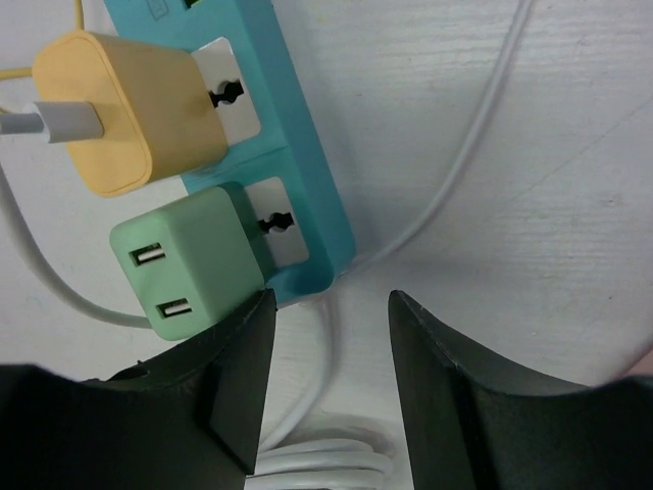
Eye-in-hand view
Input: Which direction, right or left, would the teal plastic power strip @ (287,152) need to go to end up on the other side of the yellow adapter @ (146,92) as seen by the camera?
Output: Left
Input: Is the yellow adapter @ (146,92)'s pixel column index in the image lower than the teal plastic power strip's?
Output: Yes
